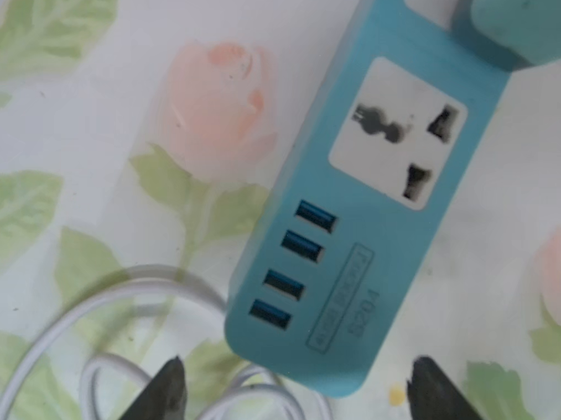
Taking x to grow rightward, would the offset dx = x_centre - x_object for the blue power strip be negative or positive?
=> Negative
If you covered the right half of this photo with your hand, would most of the blue power strip still be visible?
=> No
